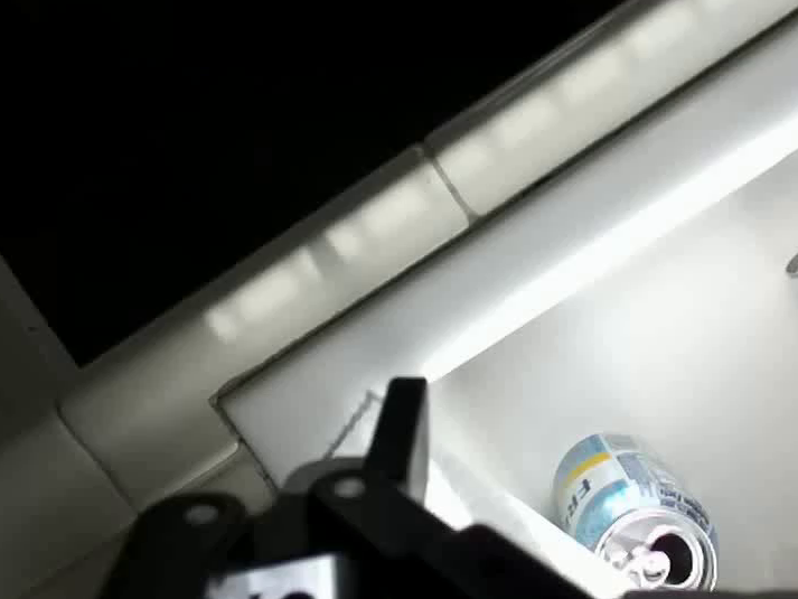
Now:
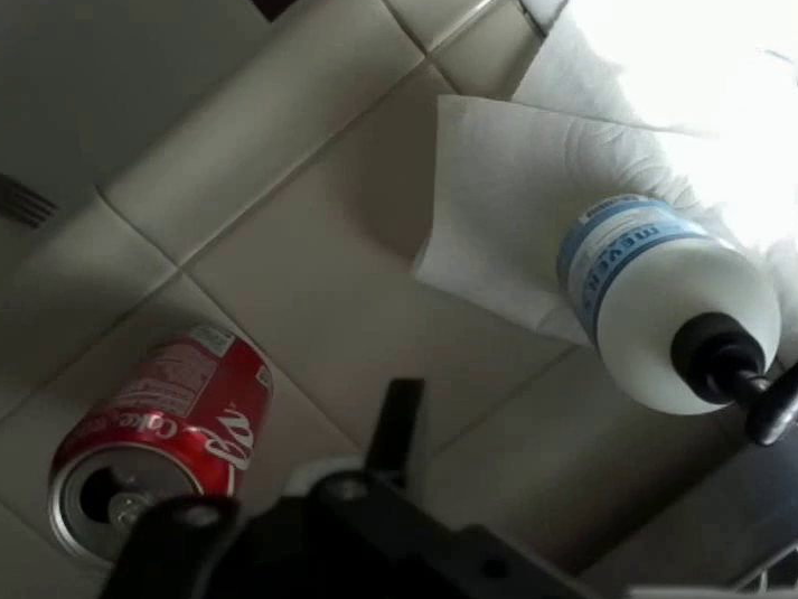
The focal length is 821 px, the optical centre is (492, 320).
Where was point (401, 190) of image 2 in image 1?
out of view
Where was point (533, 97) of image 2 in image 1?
hidden
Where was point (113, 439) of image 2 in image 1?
out of view
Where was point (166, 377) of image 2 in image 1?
out of view
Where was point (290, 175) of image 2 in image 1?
out of view
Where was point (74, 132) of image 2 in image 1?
out of view
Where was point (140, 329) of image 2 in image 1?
out of view
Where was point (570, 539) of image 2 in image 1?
out of view
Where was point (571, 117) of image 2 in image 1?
out of view
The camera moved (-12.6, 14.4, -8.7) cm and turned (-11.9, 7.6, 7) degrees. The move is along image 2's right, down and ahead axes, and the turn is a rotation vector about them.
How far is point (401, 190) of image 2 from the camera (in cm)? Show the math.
Match in image 1: out of view, so can't triangulate
Depth by eye: about 38.6 cm
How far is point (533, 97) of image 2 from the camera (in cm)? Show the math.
Match in image 1: hidden, so can't triangulate
Depth by eye: about 37.5 cm
